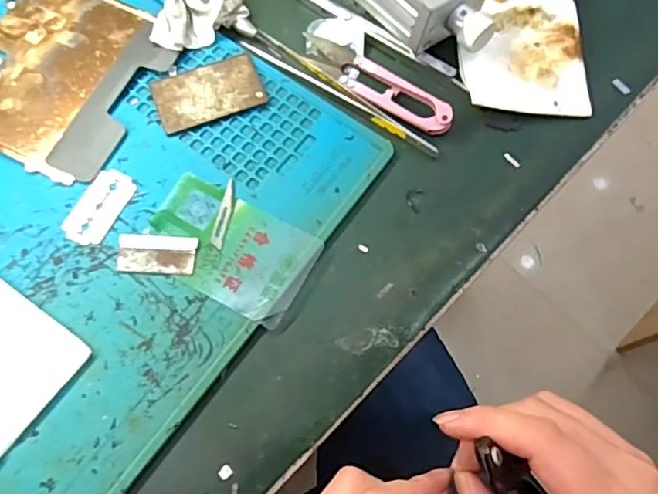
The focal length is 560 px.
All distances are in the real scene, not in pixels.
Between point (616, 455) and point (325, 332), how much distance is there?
0.139m

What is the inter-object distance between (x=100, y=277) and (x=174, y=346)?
54mm

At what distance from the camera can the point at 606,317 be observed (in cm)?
109.6

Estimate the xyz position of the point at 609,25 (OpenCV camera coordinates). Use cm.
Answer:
(17.5, -13.8, 34.7)

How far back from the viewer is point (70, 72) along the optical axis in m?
0.318

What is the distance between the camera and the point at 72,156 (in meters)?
0.303

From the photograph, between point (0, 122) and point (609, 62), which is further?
point (609, 62)

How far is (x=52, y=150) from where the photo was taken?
0.994 ft

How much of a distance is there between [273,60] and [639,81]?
220 mm

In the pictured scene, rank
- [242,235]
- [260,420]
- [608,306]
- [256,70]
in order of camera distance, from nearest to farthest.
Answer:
[260,420] < [242,235] < [256,70] < [608,306]

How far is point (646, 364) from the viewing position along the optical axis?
3.478 ft

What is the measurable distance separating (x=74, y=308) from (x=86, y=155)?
8.5 centimetres

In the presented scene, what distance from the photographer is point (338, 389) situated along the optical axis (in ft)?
0.879

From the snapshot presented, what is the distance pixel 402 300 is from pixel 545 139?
0.129 metres

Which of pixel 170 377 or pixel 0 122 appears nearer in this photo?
pixel 170 377

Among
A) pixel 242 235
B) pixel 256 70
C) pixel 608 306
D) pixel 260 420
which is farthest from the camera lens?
pixel 608 306

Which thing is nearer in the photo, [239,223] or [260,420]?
[260,420]

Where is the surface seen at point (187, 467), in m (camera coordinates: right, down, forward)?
(-0.064, 0.100, 0.253)

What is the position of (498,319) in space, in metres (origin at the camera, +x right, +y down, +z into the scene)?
(0.323, 0.139, 1.063)

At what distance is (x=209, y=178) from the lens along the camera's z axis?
302 mm

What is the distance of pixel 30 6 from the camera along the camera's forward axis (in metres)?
0.330

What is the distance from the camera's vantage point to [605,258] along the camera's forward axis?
1143 millimetres

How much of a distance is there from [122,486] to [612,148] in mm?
1214
